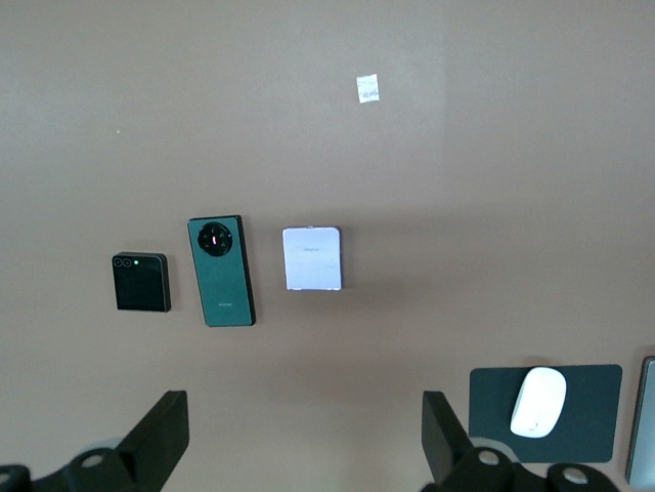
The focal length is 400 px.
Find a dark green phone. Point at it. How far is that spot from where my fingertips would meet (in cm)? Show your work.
Where the fingertips would meet: pixel (305, 400), depth ≈ 16.4 cm
Dark green phone: pixel (217, 236), depth ≈ 52.5 cm
Forward = object depth - fingertip depth = 52.5 - 16.4 = 36.1 cm
Right of the fingertips ≈ -14.0 cm
Down from the fingertips ≈ -8.1 cm
Distance = √(forward² + right² + down²) = √(36.1² + (-14.0)² + (-8.1)²) = 39.6 cm
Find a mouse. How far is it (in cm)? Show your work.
Location: (542, 395)
Opposite edges: (518, 396), (561, 410)
Size in the image = √((561 - 518)² + (410 - 396)²) = 45 px
Actual size ≈ 6.2 cm
Depth = focal length · actual size / size in the image = 400 · 6.2 / 45 = 55.1 cm
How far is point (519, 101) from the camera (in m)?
0.47
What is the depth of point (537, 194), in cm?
49.5
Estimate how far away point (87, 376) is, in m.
0.61
